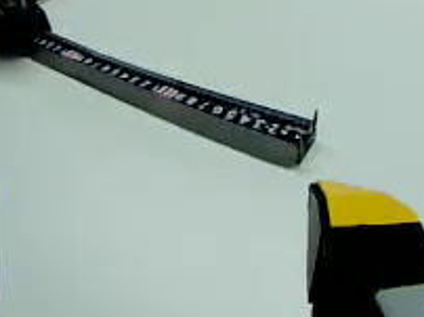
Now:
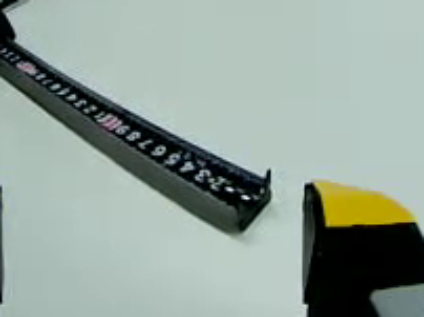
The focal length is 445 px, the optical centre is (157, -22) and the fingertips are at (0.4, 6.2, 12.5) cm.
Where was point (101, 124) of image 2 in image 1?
[159, 95]
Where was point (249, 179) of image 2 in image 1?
[299, 122]
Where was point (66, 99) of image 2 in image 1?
[119, 78]
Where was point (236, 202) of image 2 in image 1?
[293, 140]
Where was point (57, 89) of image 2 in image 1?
[108, 70]
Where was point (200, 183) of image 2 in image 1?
[259, 130]
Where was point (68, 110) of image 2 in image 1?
[122, 87]
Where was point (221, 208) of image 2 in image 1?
[279, 147]
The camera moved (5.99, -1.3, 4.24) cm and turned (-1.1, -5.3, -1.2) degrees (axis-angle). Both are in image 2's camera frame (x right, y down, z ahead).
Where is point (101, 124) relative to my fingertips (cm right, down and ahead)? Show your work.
In image 1: (159, 95)
Lens distortion: small
Without the rotation = (159, 95) rotated by (1.1, 5.3, 1.2) degrees = (198, 87)
Disparity in x = 198 − 101 = 97 px
Pixels from centre = 198 − 157 = 41 px
Depth = (focal length × move right − pixels from centre × move ahead) ÷ disparity = (445 × 5.99 − 41 × 4.24) ÷ 97 = (2665.55 − 173.84) ÷ 97 = 2491.71 ÷ 97 = 25.7 cm
Right of the camera ≈ -3.4 cm
Down from the camera ≈ 8.9 cm
From the fingertips = (right, down, depth) − fingertips = (-3.4, 8.9, 25.7) − (0.4, 6.2, 12.5) = (-3.8, 2.7, 13.2) cm
Between the fingers? no
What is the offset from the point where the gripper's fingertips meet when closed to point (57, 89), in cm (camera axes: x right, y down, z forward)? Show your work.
In image 1: (108, 70)
Lens distortion: small
Without the rotation = (108, 70) rotated by (1.1, 5.3, 1.2) degrees = (148, 60)
Disparity in x = 148 − 57 = 91 px
Pixels from centre = 148 − 157 = -9 px
Depth = (focal length × move right − pixels from centre × move ahead) ÷ disparity = (445 × 5.99 − (-9) × 4.24) ÷ 91 = (2665.55 − (-38.16)) ÷ 91 = 2703.71 ÷ 91 = 29.7 cm
Right of the camera ≈ -7.0 cm
Down from the camera ≈ 7.7 cm
From the fingertips = (right, down, depth) − fingertips = (-7.0, 7.7, 29.7) − (0.4, 6.2, 12.5) = (-7.4, 1.5, 17.2) cm
Between the fingers? no
